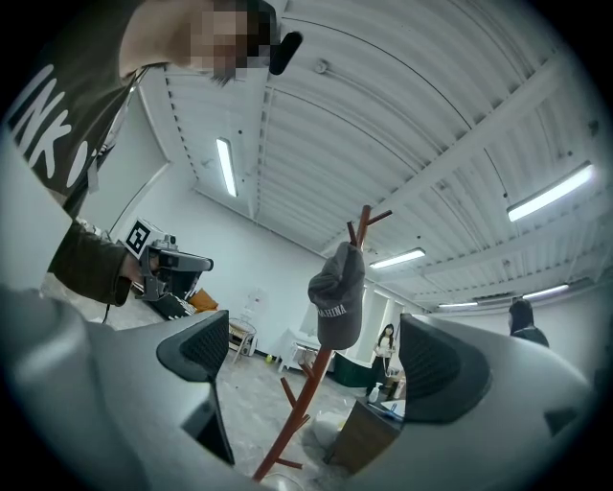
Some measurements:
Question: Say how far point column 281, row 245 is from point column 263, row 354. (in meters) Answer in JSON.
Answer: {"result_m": 2.515}

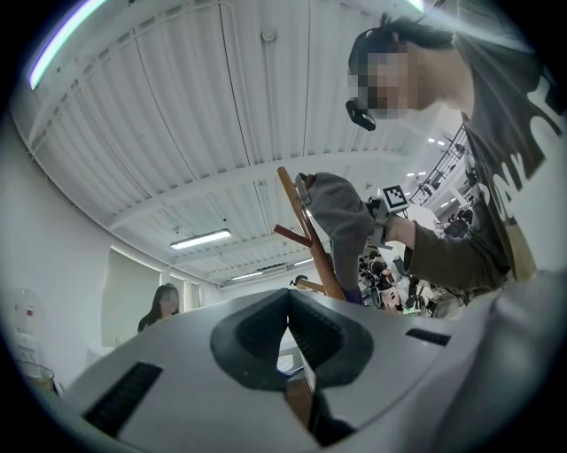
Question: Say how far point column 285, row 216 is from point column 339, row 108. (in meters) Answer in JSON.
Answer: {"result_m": 2.040}

